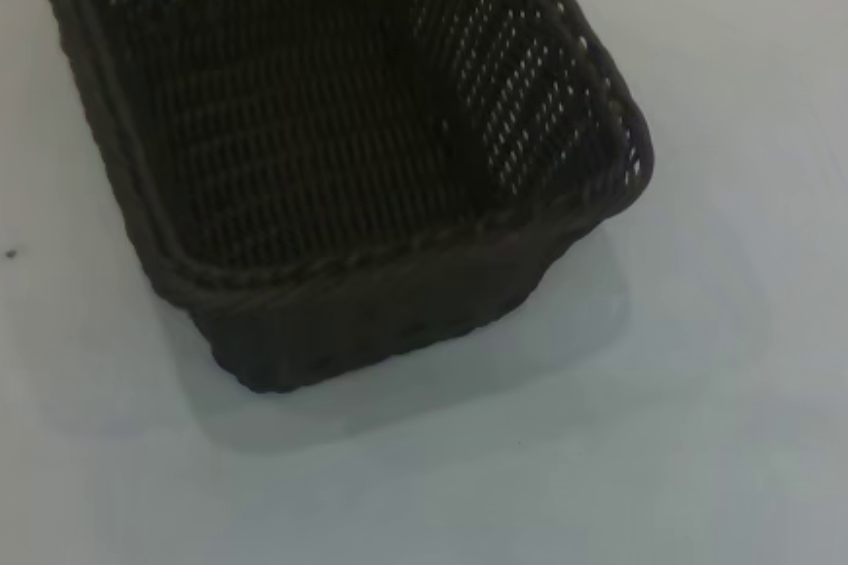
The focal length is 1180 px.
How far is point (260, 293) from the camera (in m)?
0.389
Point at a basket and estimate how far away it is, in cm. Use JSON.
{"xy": [369, 326], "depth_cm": 45.3}
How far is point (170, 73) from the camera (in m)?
0.569
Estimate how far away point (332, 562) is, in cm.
46.0
